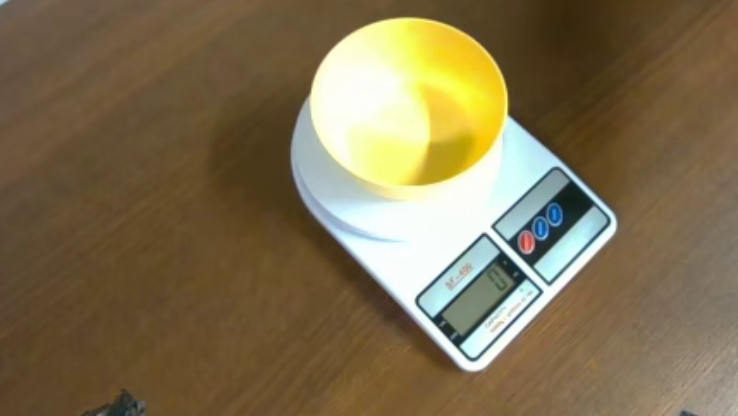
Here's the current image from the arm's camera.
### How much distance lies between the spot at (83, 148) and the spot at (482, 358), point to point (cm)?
33.6 cm.

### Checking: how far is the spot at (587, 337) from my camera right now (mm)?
364 mm.

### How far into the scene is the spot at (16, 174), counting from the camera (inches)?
17.3 in.

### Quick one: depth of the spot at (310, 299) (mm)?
386 mm.

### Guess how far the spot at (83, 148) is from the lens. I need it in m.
0.444 m.

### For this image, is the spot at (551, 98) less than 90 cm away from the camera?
Yes.

